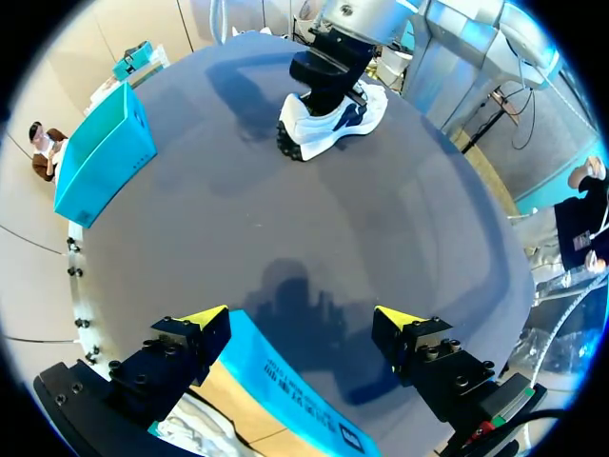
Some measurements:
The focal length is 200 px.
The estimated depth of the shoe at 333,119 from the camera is 30 centimeters.
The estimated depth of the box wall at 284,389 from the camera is 18 centimeters.
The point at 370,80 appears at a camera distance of 46 centimeters.
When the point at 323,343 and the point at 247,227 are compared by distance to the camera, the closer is the point at 323,343.
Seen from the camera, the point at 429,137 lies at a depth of 40 centimeters.
